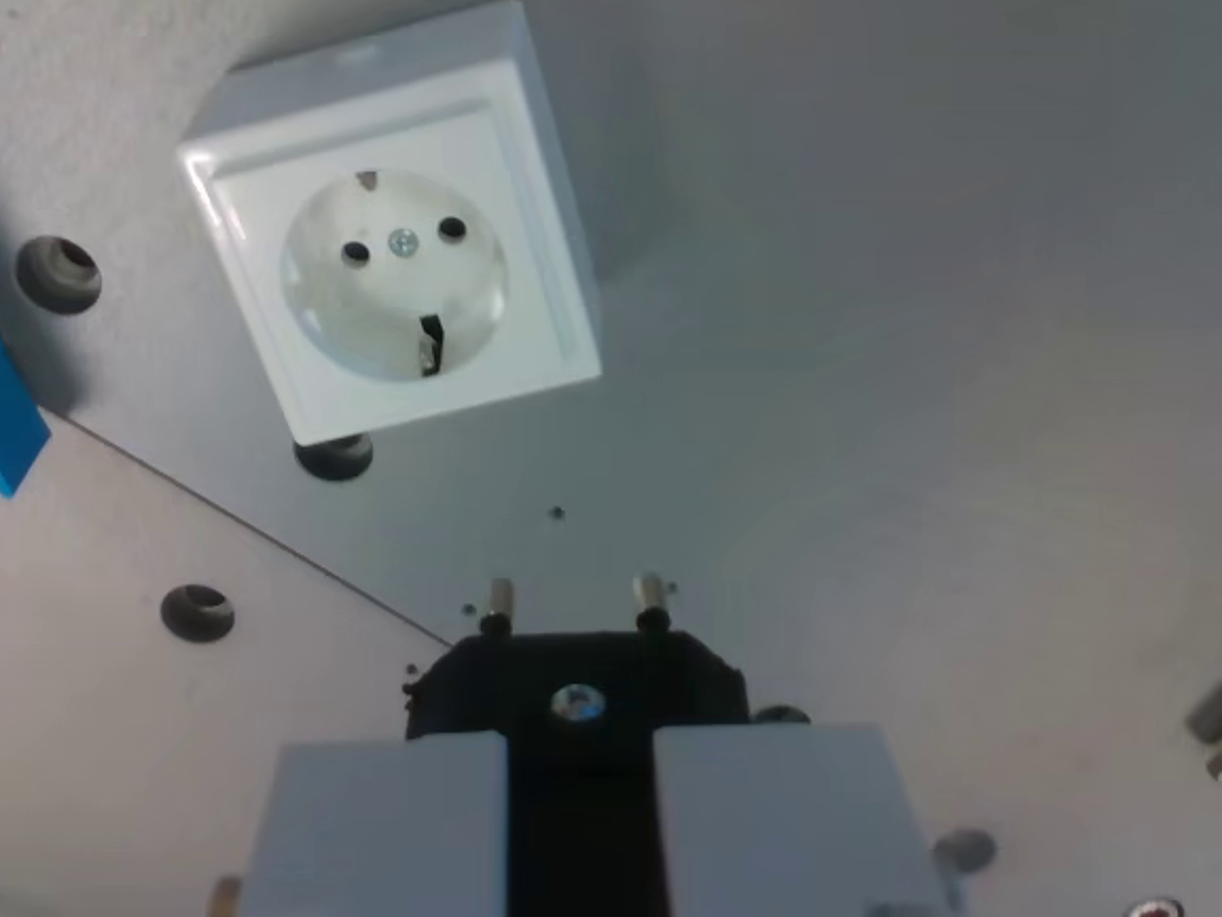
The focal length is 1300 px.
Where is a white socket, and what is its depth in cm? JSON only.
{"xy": [382, 185], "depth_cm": 23.4}
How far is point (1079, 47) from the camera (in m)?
0.257
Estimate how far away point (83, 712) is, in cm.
33.6
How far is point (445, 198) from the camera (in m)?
0.237
